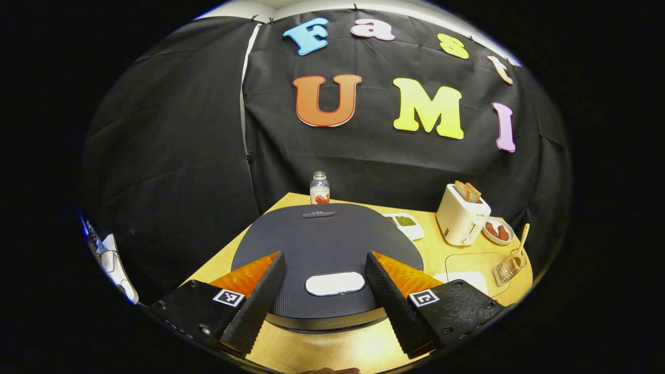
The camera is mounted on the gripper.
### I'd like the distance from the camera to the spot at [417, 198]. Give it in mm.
The depth is 689 millimeters.

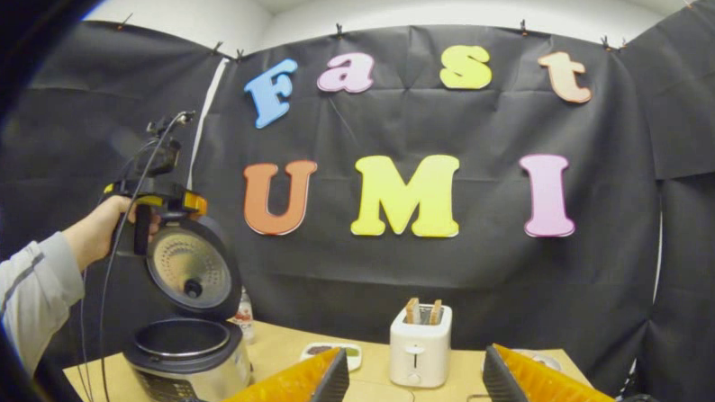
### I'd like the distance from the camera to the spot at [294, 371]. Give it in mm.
The depth is 110 millimeters.

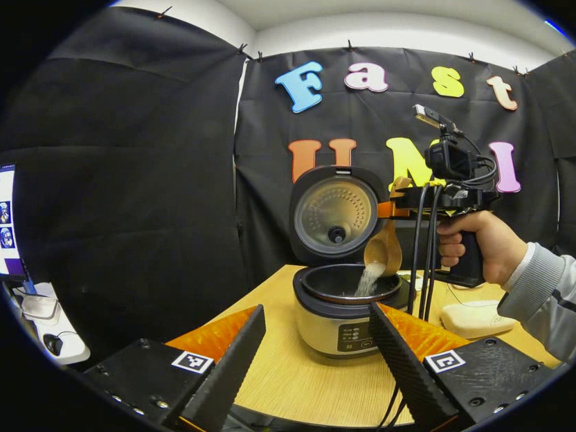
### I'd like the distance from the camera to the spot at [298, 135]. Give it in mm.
The depth is 961 millimeters.

